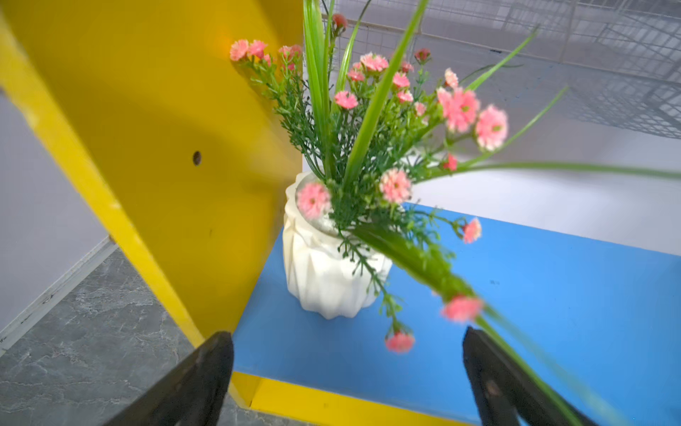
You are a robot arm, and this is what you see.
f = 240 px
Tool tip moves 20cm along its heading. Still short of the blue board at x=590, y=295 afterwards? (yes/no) no
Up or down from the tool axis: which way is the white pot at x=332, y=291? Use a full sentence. To aim directly at the white pot at x=332, y=291, the end effector must shift, in its own frame, down.
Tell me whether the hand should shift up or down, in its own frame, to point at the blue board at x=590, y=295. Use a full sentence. In the tool frame, pointing straight at the blue board at x=590, y=295 requires the gripper to move down.
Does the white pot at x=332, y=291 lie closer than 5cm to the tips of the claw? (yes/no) no
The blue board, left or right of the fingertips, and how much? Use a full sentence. The side-to-side move that centers the gripper on the blue board is 24.4cm right.
